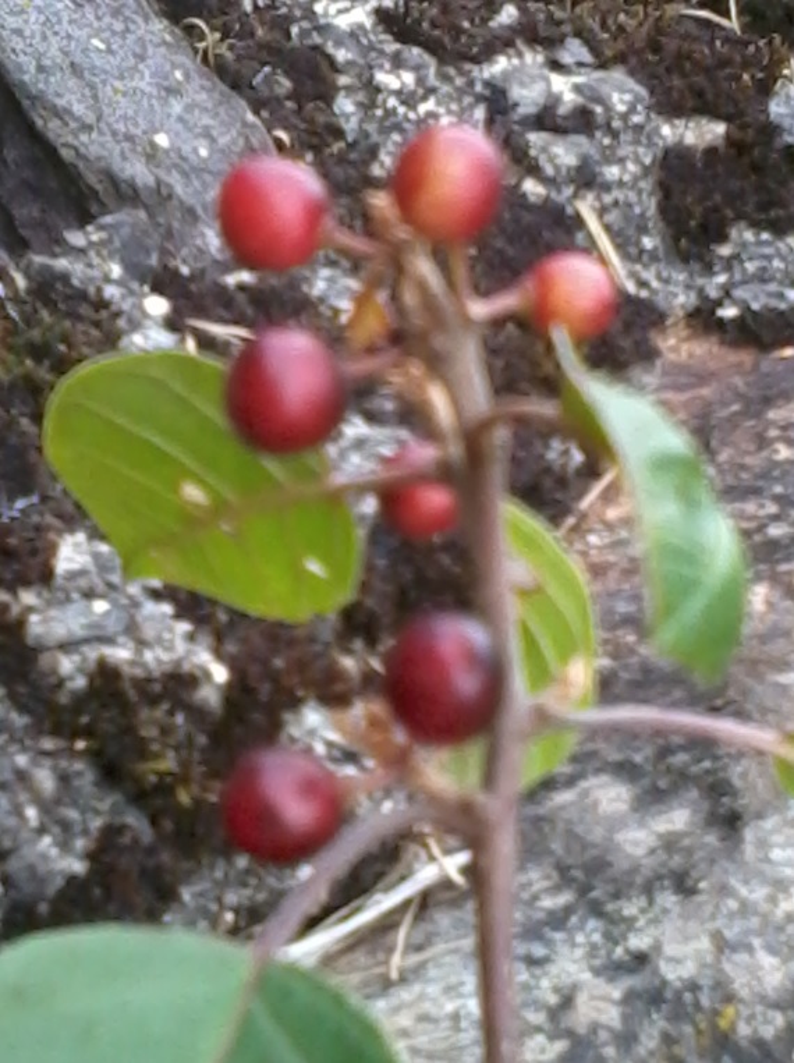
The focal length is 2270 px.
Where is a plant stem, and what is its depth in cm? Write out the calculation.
Pixel: (340, 867)
Edges: (254, 942), (435, 803)
Size in the image = √((435 - 254)² + (942 - 803)²) = 228 px
Actual size ≈ 1.4 cm
Distance from the camera = focal length × actual size / size in the image = 2270 × 1.4 / 228 = 13.9 cm
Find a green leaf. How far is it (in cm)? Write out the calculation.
Pixel: (670, 523)
Edges: (559, 330), (726, 665)
Size in the image = √((726 - 559)² + (665 - 330)²) = 374 px
Actual size ≈ 2.0 cm
Distance from the camera = focal length × actual size / size in the image = 2270 × 2.0 / 374 = 12.1 cm
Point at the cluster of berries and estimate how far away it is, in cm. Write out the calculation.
Pixel: (314, 404)
Edges: (314, 850), (425, 131)
Size in the image = √((425 - 314)² + (850 - 131)²) = 728 px
Actual size ≈ 4.1 cm
Distance from the camera = focal length × actual size / size in the image = 2270 × 4.1 / 728 = 12.8 cm
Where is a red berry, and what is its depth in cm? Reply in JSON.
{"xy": [443, 677], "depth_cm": 12.8}
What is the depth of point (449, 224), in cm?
12.7
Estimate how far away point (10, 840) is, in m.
0.199
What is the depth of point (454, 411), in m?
0.133
